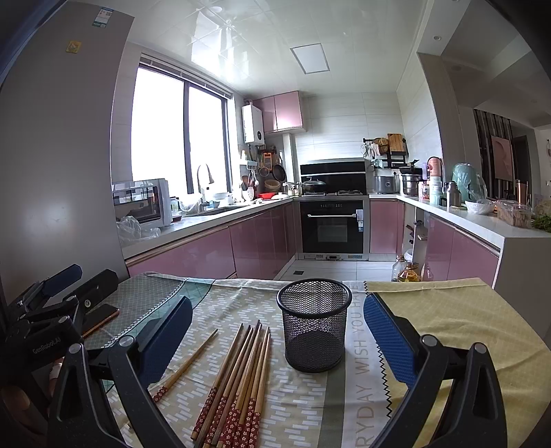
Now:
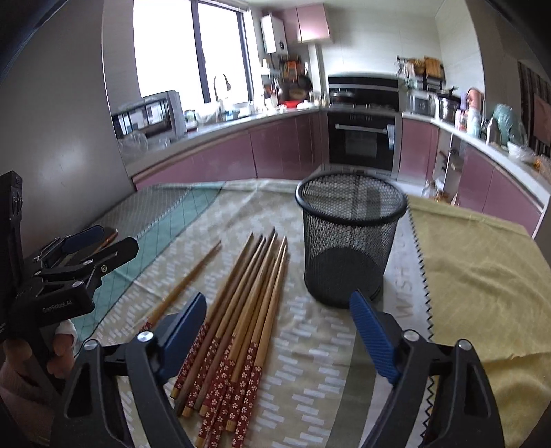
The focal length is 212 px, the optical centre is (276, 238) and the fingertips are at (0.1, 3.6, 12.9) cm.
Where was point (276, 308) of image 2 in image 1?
[266, 376]
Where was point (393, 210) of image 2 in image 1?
[344, 303]
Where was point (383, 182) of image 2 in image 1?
[334, 284]
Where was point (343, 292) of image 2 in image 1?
[314, 362]
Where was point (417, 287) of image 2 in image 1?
[372, 352]
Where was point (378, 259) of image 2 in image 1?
[340, 336]
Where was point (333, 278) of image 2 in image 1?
[305, 352]
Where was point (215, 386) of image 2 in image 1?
[227, 427]
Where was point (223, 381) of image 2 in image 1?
[233, 423]
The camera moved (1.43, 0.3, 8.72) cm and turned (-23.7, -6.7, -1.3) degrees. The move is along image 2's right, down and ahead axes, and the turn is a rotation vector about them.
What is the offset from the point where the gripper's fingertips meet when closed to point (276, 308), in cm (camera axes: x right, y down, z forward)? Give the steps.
In image 1: (266, 376)
Lens distortion: too large to triangulate
Estimated depth ≈ 19.0 cm
Right of the camera ≈ 0.0 cm
Down from the camera ≈ 6.5 cm
From the fingertips = (right, down, depth) - fingertips = (0.0, 6.5, 19.0) - (0.1, 3.6, 12.9) = (-0.1, 2.9, 6.1) cm
Between the fingers? no
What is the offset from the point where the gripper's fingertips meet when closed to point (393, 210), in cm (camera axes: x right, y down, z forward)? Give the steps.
In image 1: (344, 303)
Lens distortion: too large to triangulate
Estimated depth ≈ 14.7 cm
Right of the camera ≈ 9.1 cm
Down from the camera ≈ -2.2 cm
From the fingertips = (right, down, depth) - fingertips = (9.1, -2.2, 14.7) - (0.1, 3.6, 12.9) = (9.0, -5.8, 1.8) cm
Between the fingers? no
